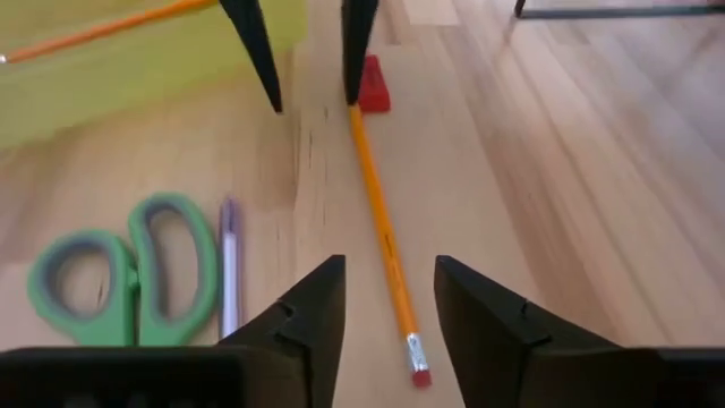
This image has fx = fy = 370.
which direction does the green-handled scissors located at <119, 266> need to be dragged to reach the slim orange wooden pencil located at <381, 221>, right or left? right
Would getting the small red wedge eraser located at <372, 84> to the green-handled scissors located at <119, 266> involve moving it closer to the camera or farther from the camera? closer
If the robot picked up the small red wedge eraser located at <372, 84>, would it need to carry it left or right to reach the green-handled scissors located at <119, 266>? left
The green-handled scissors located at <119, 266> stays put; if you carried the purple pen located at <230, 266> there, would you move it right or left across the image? left
